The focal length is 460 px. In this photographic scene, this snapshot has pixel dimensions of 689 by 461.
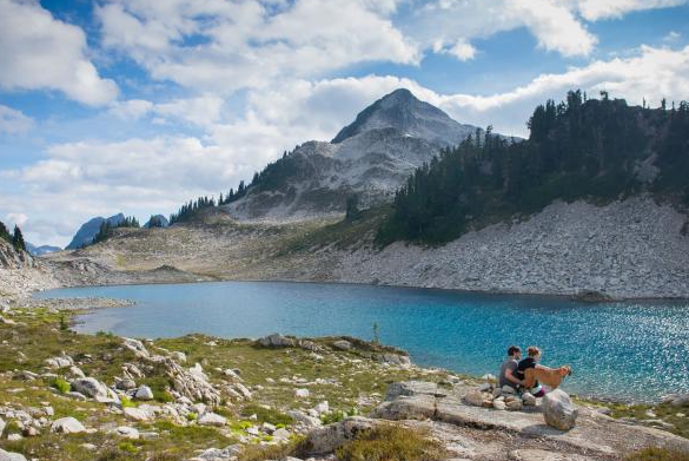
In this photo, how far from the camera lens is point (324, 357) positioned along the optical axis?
120ft

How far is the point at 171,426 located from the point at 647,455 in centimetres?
1391

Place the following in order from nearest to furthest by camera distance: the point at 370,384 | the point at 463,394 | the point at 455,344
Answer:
the point at 463,394 → the point at 370,384 → the point at 455,344

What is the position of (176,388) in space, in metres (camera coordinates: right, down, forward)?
(-7.51, 7.07, 20.52)

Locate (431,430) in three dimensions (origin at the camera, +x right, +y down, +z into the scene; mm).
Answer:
(2567, 5901, 13363)

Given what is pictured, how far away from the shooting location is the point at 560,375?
1743cm

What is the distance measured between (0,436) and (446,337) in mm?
46220

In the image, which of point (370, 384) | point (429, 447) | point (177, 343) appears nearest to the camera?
point (429, 447)

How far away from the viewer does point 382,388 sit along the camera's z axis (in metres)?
27.9

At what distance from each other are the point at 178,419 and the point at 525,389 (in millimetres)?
13560

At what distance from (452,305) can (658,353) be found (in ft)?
124

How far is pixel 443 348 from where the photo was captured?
156 ft

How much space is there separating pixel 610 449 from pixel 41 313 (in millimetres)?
65741

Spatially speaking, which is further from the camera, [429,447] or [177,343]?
[177,343]

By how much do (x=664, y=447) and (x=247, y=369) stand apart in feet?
80.2

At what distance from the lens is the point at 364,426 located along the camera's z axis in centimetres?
1245

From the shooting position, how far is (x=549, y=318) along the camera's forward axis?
2452 inches

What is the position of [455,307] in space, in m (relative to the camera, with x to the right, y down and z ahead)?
(18.65, 12.96, 76.77)

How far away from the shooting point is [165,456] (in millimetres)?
12087

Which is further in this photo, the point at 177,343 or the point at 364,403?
the point at 177,343

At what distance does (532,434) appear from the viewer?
44.0 feet

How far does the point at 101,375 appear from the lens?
67.0 feet

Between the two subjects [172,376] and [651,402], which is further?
[651,402]
